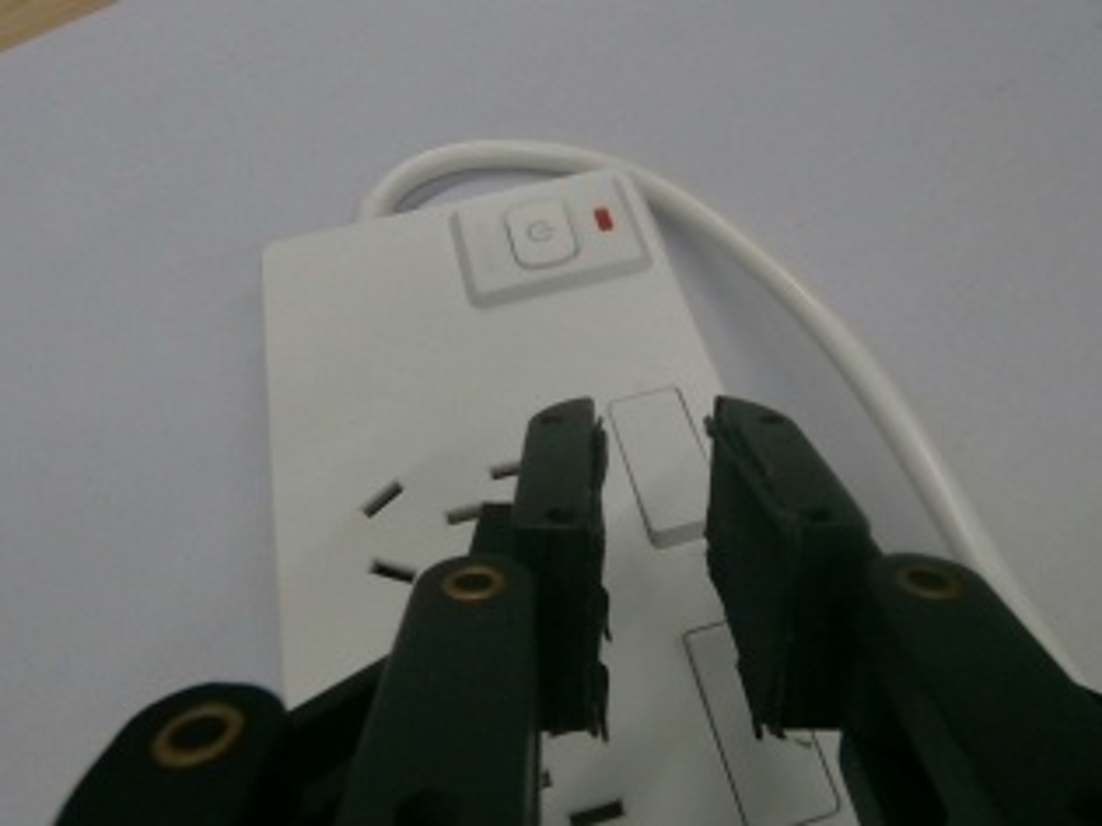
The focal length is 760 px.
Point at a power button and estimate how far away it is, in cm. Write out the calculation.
Position in the image: (544, 246)
Edge pixels: (511, 244), (568, 225)
Size in pixels = √((568 − 511)² + (244 − 225)²) = 60 px
Real size ≈ 1.3 cm
Depth = focal length × real size / size in pixels = 760 × 1.3 / 60 = 16.5 cm
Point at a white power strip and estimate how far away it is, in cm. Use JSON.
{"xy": [488, 306], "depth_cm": 15.5}
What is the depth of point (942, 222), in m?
0.193
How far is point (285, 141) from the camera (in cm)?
22.1
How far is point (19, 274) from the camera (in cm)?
19.9
